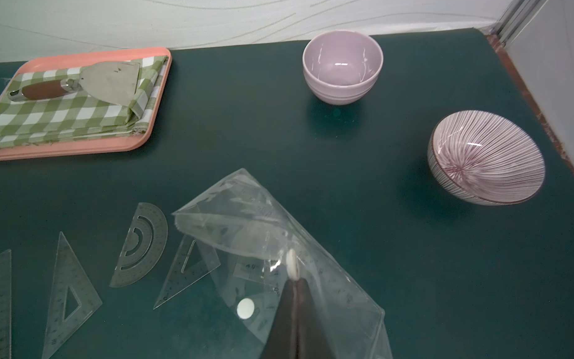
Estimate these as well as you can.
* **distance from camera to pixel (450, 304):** 229 mm
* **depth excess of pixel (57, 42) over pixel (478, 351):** 255 mm
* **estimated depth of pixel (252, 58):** 416 mm
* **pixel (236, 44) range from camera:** 448 mm
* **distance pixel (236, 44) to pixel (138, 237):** 389 mm
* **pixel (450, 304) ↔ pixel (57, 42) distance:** 830 mm
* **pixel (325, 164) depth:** 309 mm
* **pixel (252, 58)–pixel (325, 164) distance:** 264 mm
